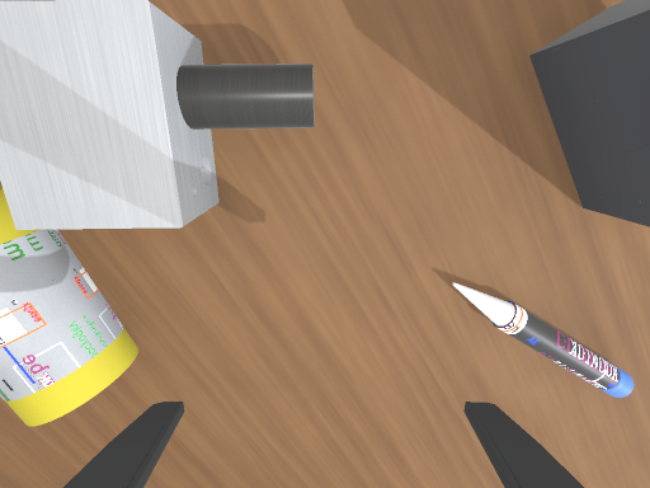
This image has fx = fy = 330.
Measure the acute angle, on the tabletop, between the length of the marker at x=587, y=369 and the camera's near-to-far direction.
57 deg.
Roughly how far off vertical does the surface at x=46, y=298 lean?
28 deg.
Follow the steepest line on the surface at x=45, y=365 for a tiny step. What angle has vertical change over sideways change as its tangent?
32 deg.
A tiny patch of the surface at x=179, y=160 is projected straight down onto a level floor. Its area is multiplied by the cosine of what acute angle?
89 deg.
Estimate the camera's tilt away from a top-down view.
18 deg.
